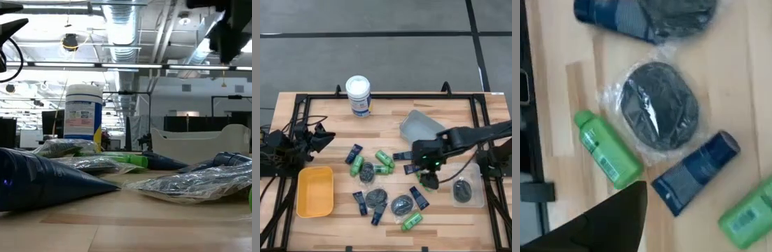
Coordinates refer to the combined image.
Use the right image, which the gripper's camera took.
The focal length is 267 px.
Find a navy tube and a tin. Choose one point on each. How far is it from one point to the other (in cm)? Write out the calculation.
Navy tube: pixel (694, 173), depth ≈ 25.8 cm
Tin: pixel (659, 115), depth ≈ 27.9 cm
Gap in the image plane ≈ 6.8 cm
Depth gap = 27.9 - 25.8 = 2.1 cm
Distance = sqrt(gap in the image plane^2 + depth gap^2) = sqrt(6.8^2 + 2.1^2) = 7.1 cm
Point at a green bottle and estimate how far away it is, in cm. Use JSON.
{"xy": [759, 214], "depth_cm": 23.4}
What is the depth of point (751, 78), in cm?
25.6
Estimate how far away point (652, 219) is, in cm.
30.0
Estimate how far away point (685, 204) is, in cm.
27.5
